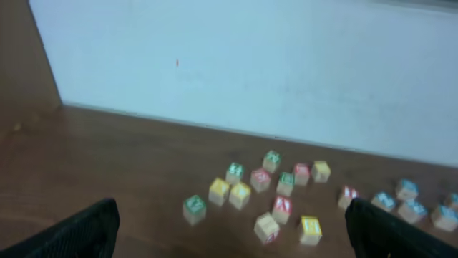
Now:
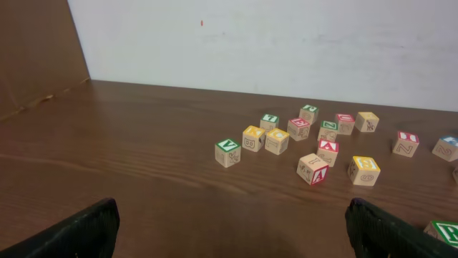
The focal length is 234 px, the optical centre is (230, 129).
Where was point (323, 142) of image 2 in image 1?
[278, 201]
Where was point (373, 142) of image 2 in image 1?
[323, 193]
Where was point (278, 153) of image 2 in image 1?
[239, 208]
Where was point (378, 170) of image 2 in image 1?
[320, 234]
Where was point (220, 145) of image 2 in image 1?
[188, 204]
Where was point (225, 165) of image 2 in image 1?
[192, 223]
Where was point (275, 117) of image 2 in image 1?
[241, 167]
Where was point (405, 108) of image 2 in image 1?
[357, 152]
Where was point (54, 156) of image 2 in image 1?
[26, 210]
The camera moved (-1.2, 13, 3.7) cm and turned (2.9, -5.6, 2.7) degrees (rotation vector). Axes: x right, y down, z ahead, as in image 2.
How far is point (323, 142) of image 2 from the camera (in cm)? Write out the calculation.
Same point in image 1: (278, 201)
Lens distortion: small
With the camera's turn undone = (278, 201) rotated by (-2.9, 5.6, -2.7) degrees = (307, 213)
Disparity in y = 213 − 142 = 71 px
Pixels from centre = 213 − 129 = 84 px
Depth = (focal length × move down − pixels from centre × move ahead) ÷ disparity = (234 × 13 − 84 × 3.7) ÷ 71 = (3042 − 310.8) ÷ 71 = 2731.2 ÷ 71 = 38.5 cm
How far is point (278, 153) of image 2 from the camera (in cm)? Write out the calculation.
Same point in image 1: (239, 208)
Lens distortion: small
With the camera's turn undone = (239, 208) rotated by (-2.9, 5.6, -2.7) degrees = (267, 221)
Disparity in y = 221 − 153 = 68 px
Pixels from centre = 221 − 129 = 92 px
Depth = (focal length × move down − pixels from centre × move ahead) ÷ disparity = (234 × 13 − 92 × 3.7) ÷ 68 = (3042 − 340.4) ÷ 68 = 2701.6 ÷ 68 = 39.7 cm
